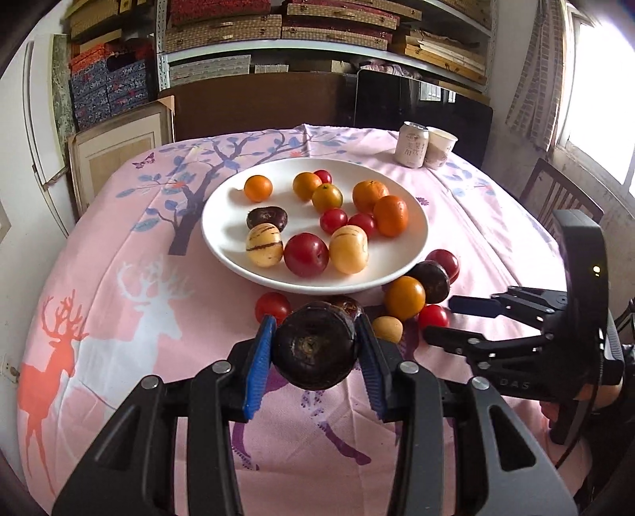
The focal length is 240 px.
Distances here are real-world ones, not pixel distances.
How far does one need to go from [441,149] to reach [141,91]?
1.318 metres

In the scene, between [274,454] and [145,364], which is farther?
[145,364]

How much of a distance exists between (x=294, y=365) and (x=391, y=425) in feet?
0.348

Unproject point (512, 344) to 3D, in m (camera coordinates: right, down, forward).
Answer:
(0.133, 0.056, 0.117)

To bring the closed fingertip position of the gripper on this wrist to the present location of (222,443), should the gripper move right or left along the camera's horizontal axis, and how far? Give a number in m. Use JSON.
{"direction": "left", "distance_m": 0.022}

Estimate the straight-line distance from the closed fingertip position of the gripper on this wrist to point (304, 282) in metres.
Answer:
0.085

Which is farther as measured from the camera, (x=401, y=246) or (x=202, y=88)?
(x=202, y=88)

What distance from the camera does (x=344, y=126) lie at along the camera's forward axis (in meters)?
1.085

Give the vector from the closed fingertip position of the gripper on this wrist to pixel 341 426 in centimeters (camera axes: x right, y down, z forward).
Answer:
(1.9, 8.0, 1.0)

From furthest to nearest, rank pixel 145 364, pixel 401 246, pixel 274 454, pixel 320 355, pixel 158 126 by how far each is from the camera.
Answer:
pixel 158 126 → pixel 401 246 → pixel 145 364 → pixel 274 454 → pixel 320 355

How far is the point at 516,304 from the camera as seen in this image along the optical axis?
0.520ft

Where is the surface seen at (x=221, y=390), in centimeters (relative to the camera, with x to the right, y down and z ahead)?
(-3.0, 4.1, 6.6)

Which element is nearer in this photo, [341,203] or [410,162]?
[341,203]

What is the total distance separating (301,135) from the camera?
51.1cm

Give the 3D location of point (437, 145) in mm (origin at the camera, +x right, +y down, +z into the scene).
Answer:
(257, -242, 422)

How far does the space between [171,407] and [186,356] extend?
0.401ft

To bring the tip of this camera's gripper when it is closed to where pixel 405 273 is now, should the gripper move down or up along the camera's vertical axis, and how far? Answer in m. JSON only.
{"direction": "up", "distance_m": 0.024}

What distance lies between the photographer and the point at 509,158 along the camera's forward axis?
109.4cm

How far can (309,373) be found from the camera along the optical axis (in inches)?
3.81

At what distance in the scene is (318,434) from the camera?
13.6 cm

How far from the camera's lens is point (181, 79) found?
77.7 cm

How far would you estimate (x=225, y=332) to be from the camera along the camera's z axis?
0.186 m

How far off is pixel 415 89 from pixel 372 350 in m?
1.323

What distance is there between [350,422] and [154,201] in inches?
15.03

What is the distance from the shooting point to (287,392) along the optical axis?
0.515ft

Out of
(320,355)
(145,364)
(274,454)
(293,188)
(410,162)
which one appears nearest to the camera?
(320,355)

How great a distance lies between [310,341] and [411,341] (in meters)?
0.128
